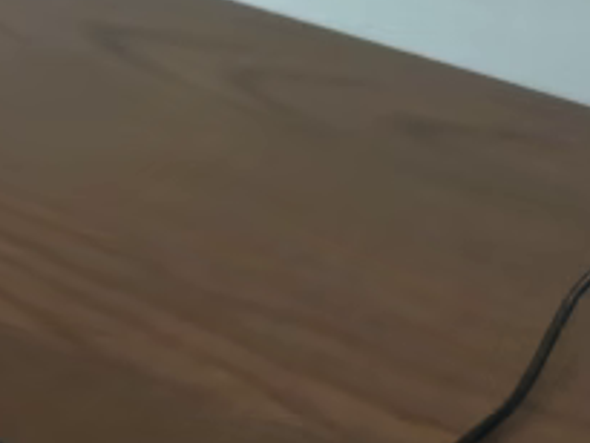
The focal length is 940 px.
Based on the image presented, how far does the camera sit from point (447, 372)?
0.367m

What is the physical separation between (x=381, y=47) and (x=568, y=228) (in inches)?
8.70

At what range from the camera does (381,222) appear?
0.454m

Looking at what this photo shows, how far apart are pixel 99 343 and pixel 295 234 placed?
0.109m

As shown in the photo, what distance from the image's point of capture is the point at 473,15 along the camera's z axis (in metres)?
0.600

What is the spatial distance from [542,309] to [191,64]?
27.2 centimetres

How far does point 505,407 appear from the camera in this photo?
35.1 cm

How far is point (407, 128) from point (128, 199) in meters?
0.171

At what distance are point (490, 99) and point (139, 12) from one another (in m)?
0.233

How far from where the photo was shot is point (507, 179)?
0.503 metres

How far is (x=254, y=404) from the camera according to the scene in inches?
13.65

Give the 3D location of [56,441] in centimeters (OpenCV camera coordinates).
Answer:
(-7.5, 7.1, 32.5)

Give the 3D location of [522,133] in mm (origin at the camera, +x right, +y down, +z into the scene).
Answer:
(138, -53, 552)

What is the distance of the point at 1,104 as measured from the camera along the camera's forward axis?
1.664 feet

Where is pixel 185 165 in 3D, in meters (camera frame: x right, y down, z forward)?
(-0.051, -0.028, 0.478)

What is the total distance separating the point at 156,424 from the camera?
0.334 meters

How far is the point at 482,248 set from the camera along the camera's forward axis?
0.443 m
